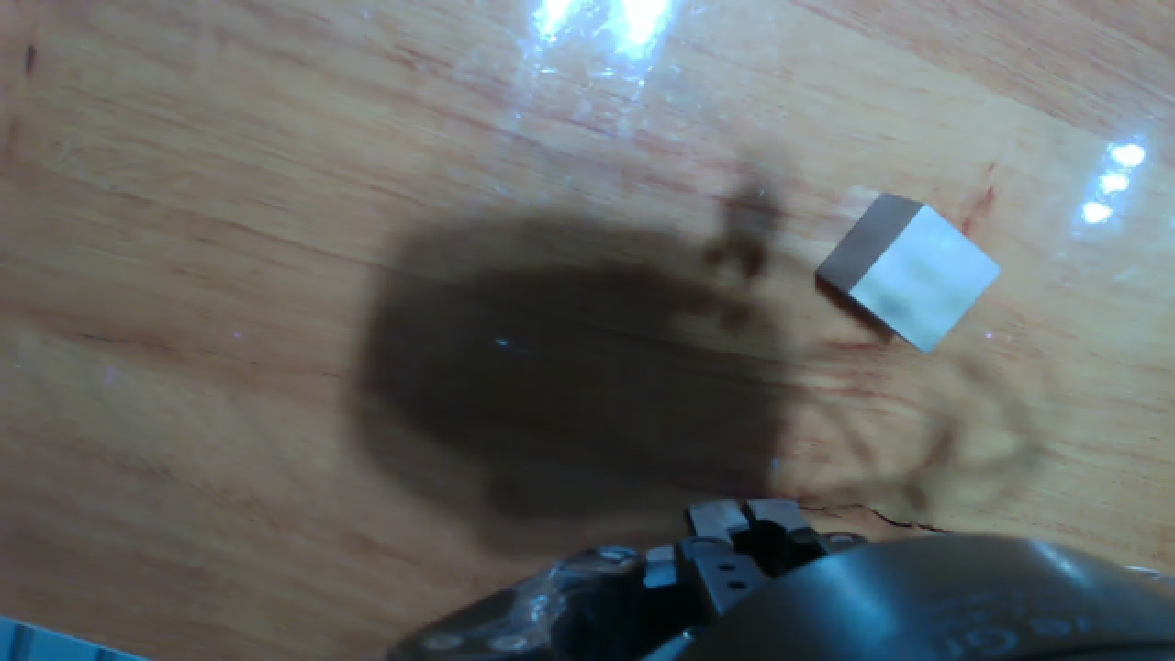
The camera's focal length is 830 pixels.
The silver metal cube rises 0.049m from the table.
